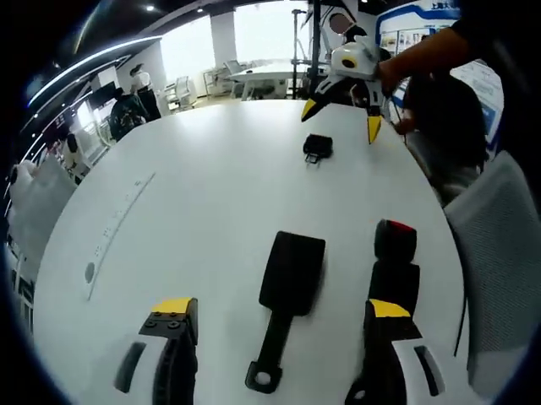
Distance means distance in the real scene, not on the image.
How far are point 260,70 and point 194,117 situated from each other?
1.474m

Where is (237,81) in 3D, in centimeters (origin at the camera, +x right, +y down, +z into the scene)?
(-42.7, -138.1, 143.1)

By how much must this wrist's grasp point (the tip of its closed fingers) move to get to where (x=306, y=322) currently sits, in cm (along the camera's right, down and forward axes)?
(2.2, 4.2, 2.8)

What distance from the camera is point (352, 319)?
14.1 cm

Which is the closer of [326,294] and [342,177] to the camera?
[326,294]

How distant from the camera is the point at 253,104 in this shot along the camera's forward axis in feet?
1.689

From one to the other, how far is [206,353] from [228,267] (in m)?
0.098

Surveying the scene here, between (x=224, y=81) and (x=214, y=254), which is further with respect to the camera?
(x=224, y=81)

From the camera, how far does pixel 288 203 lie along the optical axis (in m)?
0.233

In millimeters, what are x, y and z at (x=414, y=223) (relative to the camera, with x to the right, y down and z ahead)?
(195, 12, 203)

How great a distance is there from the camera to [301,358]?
12.2 cm

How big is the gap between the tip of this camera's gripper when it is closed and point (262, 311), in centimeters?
5.4

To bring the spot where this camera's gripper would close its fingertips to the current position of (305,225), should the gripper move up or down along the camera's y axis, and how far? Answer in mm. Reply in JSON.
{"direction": "up", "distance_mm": 46}

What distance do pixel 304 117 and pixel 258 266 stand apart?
0.272m

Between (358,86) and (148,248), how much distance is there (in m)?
0.448

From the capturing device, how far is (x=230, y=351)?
12.7 centimetres

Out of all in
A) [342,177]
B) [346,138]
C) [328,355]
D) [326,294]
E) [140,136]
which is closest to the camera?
[328,355]

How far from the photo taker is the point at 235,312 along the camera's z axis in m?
0.152

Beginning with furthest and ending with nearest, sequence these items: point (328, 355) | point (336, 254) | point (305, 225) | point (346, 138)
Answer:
point (346, 138), point (305, 225), point (336, 254), point (328, 355)

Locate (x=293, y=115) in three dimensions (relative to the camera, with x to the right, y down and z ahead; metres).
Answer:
(0.041, -0.269, 0.427)

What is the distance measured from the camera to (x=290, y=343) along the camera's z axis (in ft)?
0.434

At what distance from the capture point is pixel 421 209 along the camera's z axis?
0.712 feet

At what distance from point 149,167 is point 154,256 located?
0.253 meters

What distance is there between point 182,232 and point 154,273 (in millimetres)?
68

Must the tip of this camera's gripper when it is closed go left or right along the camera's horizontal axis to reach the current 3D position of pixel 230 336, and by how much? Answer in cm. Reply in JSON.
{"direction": "left", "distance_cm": 4.9}

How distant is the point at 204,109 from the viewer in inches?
21.48

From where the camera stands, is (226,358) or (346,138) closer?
(226,358)
